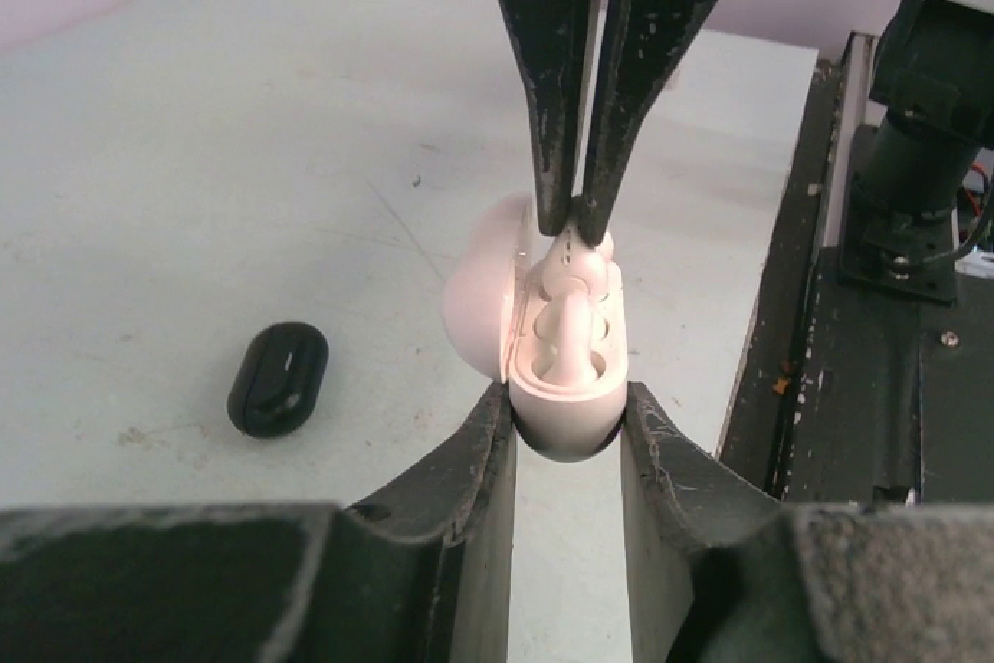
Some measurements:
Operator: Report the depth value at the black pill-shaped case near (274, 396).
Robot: 0.290 m.
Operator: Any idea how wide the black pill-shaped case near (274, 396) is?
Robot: 0.040 m.
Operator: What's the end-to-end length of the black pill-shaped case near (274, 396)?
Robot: 0.062 m.
